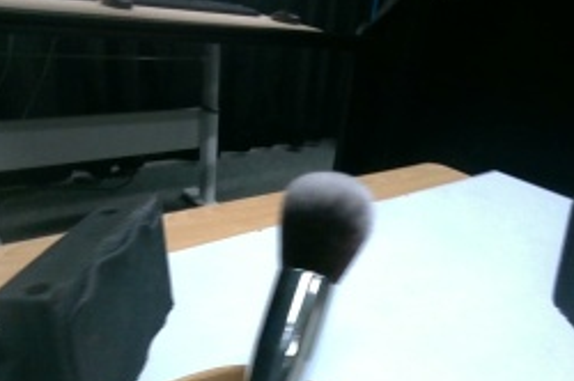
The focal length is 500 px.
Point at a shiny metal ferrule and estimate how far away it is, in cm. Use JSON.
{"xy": [301, 288], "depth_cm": 15.2}
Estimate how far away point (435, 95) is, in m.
1.26
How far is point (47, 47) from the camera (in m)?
1.52
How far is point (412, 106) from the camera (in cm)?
134.7
